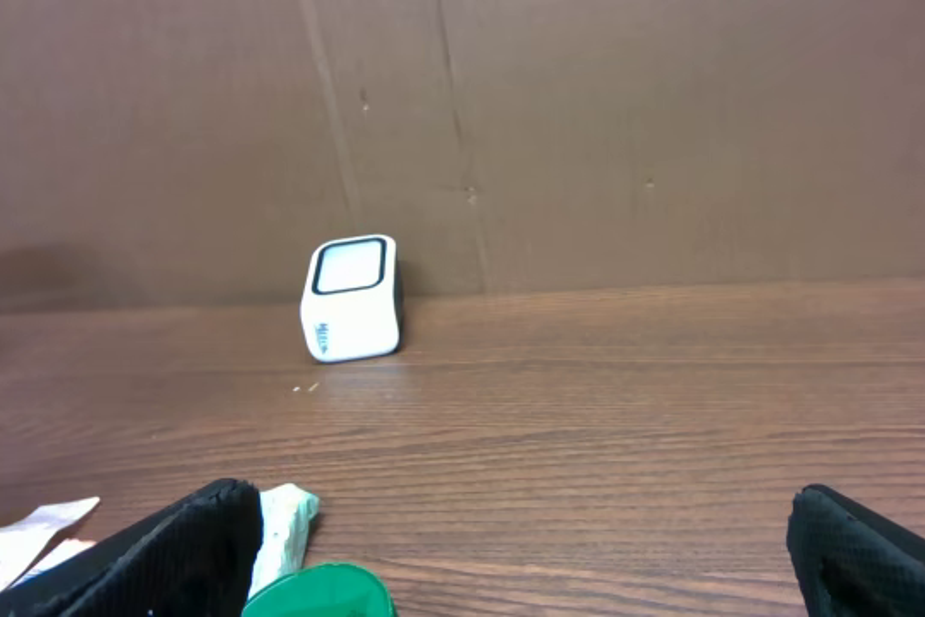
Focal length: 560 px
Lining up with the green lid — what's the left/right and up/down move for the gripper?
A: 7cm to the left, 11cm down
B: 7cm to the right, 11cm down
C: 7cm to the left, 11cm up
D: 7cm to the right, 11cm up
A
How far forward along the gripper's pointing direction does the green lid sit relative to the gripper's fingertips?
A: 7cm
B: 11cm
A
